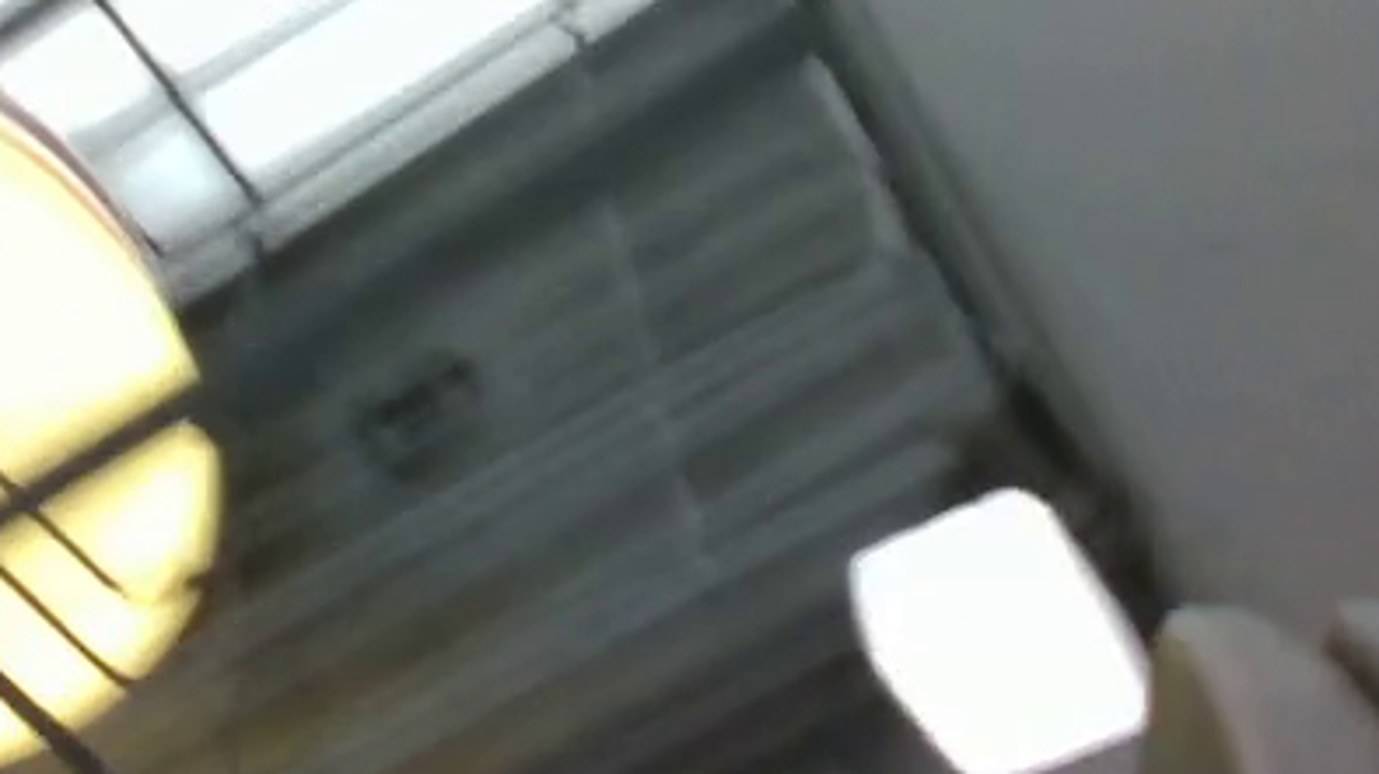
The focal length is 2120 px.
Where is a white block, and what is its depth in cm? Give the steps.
Location: (1002, 632)
Edges: (937, 516), (1063, 766)
Size in pixels = √((1063 - 937)² + (766 - 516)²) = 280 px
True size ≈ 4.9 cm
Distance = focal length × true size / size in pixels = 2120 × 4.9 / 280 = 37.1 cm
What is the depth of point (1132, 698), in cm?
38.2
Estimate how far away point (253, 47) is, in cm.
69.7
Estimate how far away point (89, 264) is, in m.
0.523
